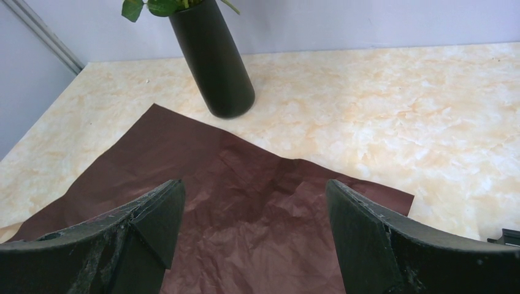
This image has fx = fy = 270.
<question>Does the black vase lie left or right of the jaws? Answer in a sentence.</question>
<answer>Compared with the jaws, the black vase is off to the left.</answer>
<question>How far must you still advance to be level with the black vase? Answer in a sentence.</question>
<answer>Counting only the direction the gripper points, the black vase is ahead of the jaw tips by 31.0 centimetres.</answer>
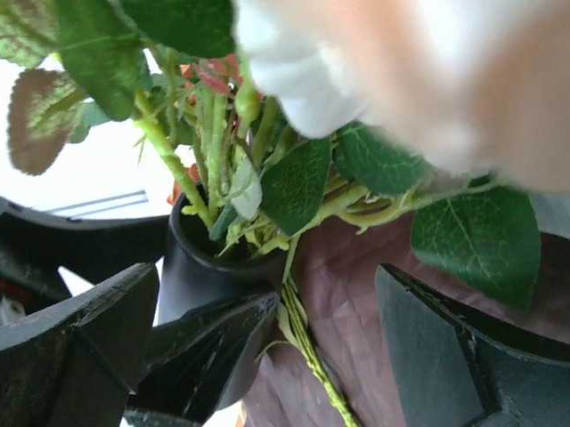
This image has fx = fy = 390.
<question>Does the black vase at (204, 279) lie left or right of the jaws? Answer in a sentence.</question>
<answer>Compared with the jaws, the black vase at (204, 279) is off to the left.</answer>
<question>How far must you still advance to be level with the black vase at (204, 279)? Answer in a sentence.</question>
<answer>Counting only the direction the gripper points, the black vase at (204, 279) is ahead of the jaw tips by 2.8 centimetres.</answer>
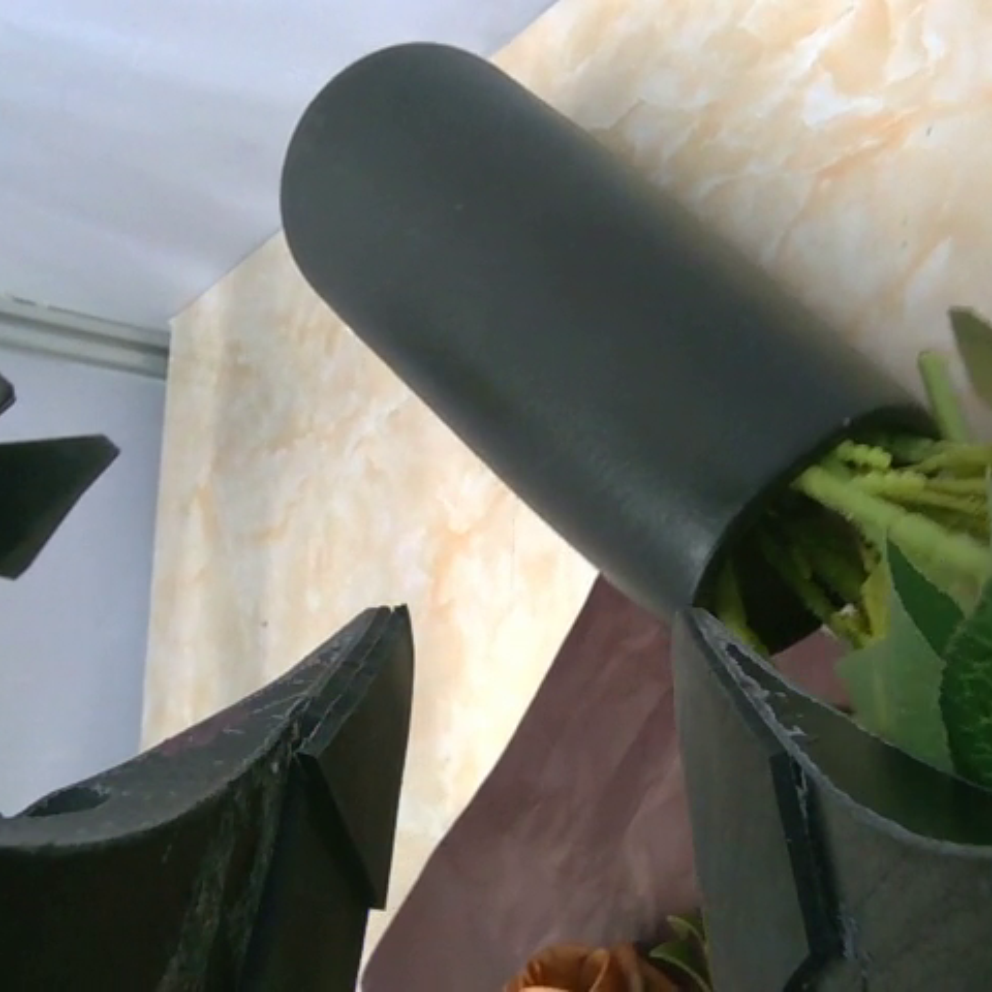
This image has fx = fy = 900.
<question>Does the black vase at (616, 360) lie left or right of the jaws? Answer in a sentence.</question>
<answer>Compared with the jaws, the black vase at (616, 360) is off to the right.</answer>
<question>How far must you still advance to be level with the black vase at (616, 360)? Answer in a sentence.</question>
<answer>Counting only the direction the gripper points, the black vase at (616, 360) is ahead of the jaw tips by 7.0 centimetres.</answer>
